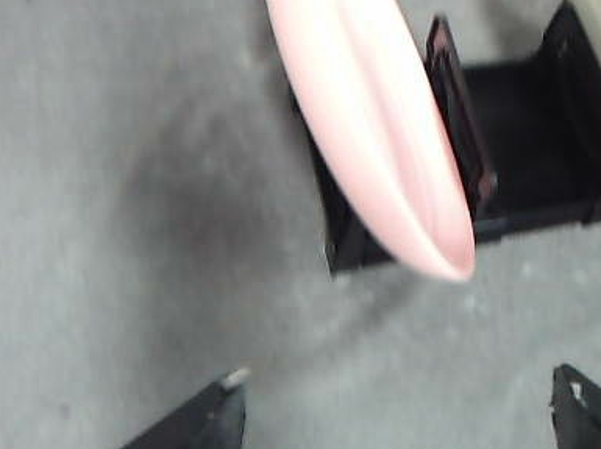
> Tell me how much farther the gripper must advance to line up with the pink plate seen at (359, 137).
0.147 m along the approach axis.
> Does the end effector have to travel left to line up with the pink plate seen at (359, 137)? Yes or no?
yes
